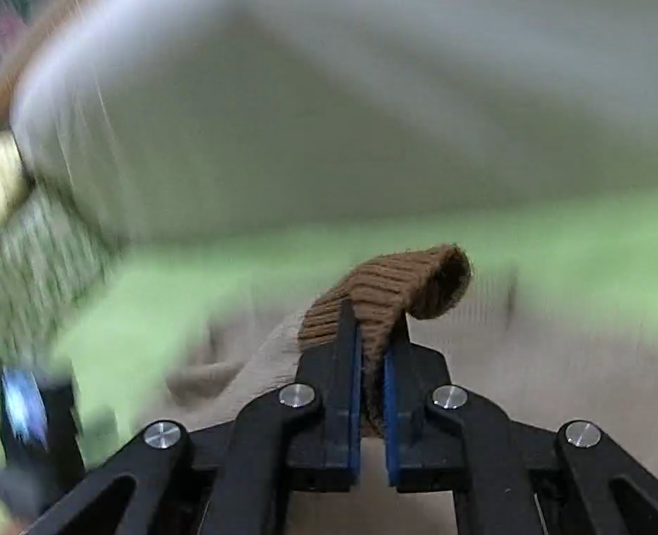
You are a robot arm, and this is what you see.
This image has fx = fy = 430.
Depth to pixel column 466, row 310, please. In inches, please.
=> 13.6 inches
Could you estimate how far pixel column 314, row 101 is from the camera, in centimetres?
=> 36.4 centimetres
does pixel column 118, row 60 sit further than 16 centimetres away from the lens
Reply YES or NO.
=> YES
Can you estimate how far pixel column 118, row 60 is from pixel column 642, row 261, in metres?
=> 0.540 metres
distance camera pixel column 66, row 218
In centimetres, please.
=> 63.7 centimetres
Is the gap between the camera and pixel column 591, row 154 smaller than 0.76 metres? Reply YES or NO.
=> YES
